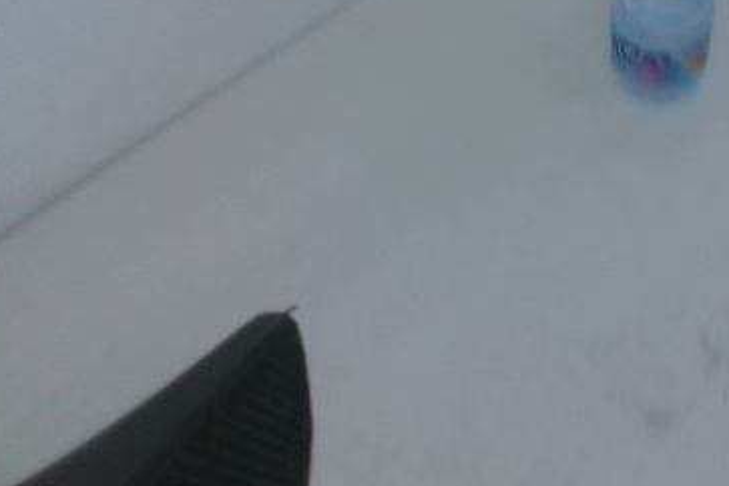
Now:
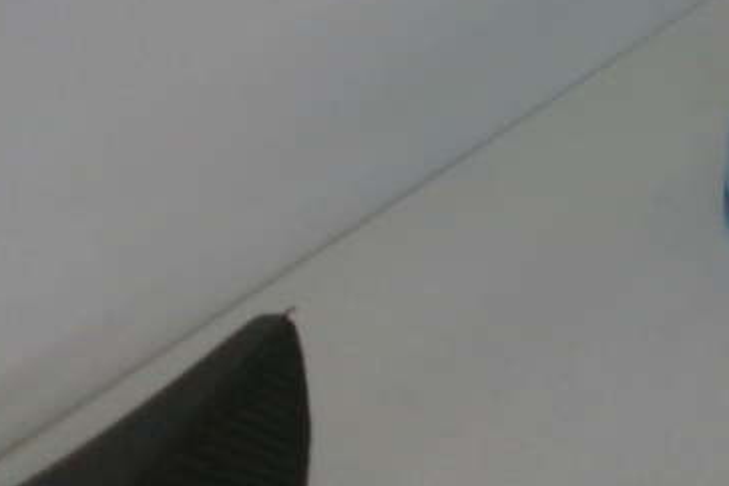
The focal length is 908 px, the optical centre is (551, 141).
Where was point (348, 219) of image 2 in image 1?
[218, 78]
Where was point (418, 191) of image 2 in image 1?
[293, 46]
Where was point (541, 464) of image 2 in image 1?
[432, 313]
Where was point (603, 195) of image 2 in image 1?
[489, 44]
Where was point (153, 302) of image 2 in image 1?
[5, 171]
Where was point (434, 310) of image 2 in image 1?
[317, 168]
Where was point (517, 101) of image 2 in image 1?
out of view
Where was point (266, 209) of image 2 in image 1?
[122, 68]
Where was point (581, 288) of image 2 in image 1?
[468, 139]
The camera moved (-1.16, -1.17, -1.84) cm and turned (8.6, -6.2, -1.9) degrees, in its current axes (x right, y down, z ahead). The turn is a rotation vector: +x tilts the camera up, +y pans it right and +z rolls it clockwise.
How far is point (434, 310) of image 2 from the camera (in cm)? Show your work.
In image 1: (317, 168)
Lens distortion: small
With the camera's turn undone = (317, 168) rotated by (-8.6, 6.2, 1.9) degrees = (414, 298)
Shift in x = 414 - 434 = -20 px
Pixels from centre = 414 - 551 = -137 px
Depth = (focal length × move right - pixels from centre × move ahead) / shift = (908 × (-1.16) - (-137) × (-1.84)) / (-20) = (-1053.28 - 252.08) / (-20) = -1305.36 / (-20) = 65.3 cm
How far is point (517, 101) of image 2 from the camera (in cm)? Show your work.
In image 1: out of view, so can't triangulate
Depth ≈ 74.0 cm
